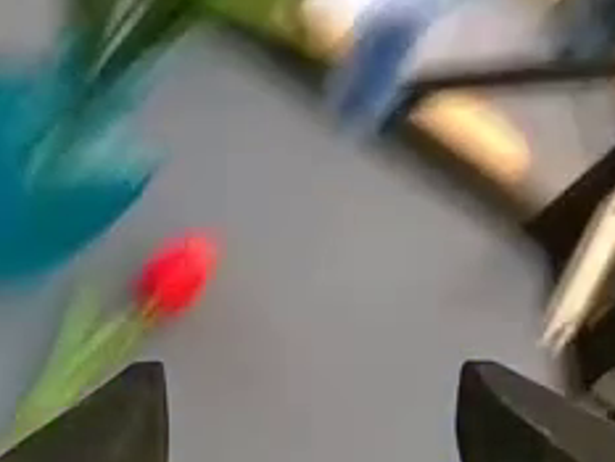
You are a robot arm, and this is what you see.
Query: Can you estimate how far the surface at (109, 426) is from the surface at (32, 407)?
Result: ~299 millimeters.
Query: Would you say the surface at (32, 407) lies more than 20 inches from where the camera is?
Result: No.
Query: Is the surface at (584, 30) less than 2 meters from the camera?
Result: No.
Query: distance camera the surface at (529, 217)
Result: ~809 millimeters.
